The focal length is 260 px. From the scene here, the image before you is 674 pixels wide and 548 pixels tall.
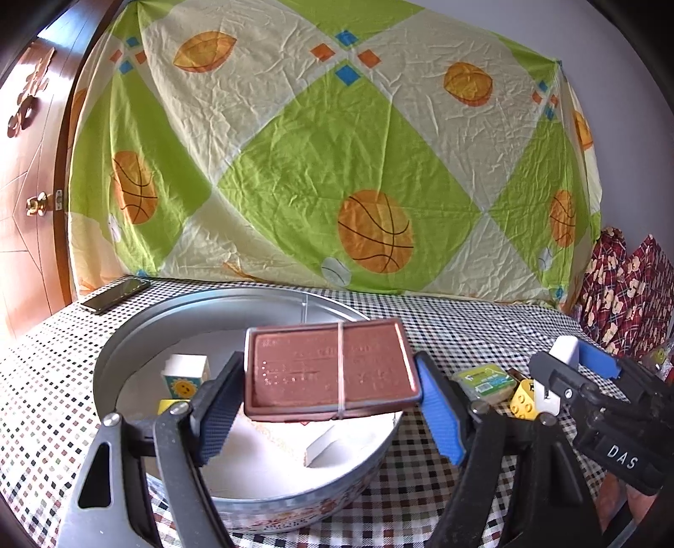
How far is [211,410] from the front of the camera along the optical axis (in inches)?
2.77

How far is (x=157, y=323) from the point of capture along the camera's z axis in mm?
238

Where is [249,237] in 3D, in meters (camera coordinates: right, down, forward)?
(-0.156, -0.098, 0.478)

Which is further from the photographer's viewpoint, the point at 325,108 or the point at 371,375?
the point at 325,108

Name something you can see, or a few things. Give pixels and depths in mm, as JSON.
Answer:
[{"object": "round tin", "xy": [139, 337], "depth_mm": 210}, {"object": "phone", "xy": [115, 294], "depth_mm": 371}, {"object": "checkered tabletop", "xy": [463, 332], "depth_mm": 395}]

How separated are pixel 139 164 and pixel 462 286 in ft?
2.471

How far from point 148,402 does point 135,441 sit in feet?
0.555

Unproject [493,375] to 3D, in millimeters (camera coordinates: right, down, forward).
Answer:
(190, 101, 242)

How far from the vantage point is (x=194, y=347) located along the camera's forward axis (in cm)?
27.3

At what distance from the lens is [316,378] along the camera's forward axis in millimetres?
98

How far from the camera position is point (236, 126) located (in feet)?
1.245

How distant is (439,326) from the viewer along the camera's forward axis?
41.9cm

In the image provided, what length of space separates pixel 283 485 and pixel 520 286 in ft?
2.168

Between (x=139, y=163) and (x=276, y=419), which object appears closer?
(x=276, y=419)

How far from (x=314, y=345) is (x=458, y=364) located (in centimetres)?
28.4

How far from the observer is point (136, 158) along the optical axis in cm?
37.0

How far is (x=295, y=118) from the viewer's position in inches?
15.10

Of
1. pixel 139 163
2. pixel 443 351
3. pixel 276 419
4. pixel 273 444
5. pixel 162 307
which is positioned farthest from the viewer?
pixel 139 163
